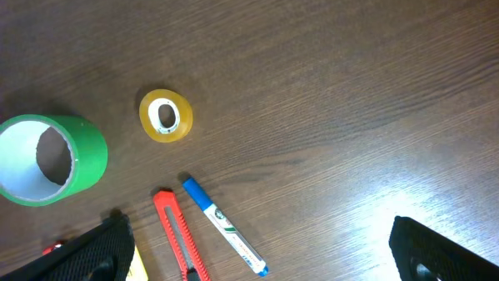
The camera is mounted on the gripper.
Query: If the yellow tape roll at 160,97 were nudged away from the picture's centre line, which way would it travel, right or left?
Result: left
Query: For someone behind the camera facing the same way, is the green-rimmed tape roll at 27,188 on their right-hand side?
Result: no
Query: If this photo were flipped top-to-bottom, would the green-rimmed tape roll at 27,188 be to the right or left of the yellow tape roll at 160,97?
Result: left
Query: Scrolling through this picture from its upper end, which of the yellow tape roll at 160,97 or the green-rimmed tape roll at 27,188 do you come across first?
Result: the yellow tape roll
